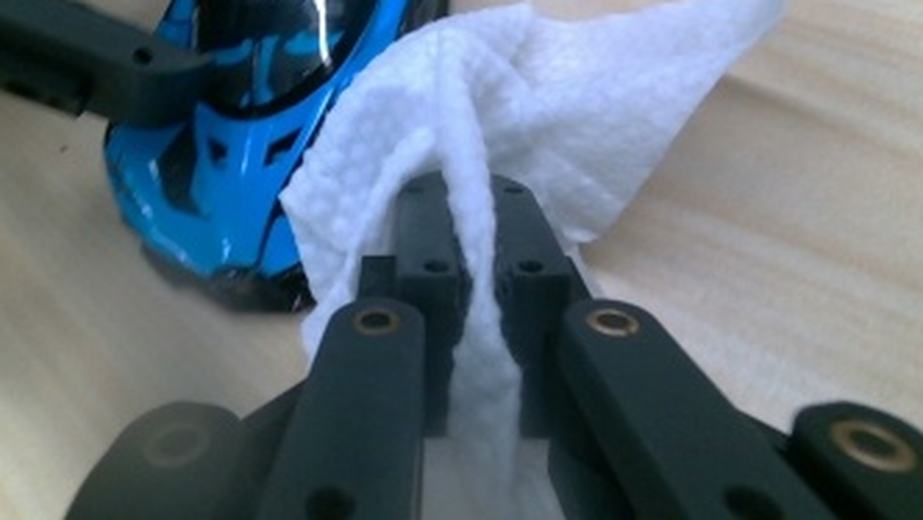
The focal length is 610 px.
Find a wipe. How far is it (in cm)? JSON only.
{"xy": [518, 95], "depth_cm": 9.4}
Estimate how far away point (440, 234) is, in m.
0.076
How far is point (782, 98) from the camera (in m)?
0.115
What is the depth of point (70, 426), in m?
0.119
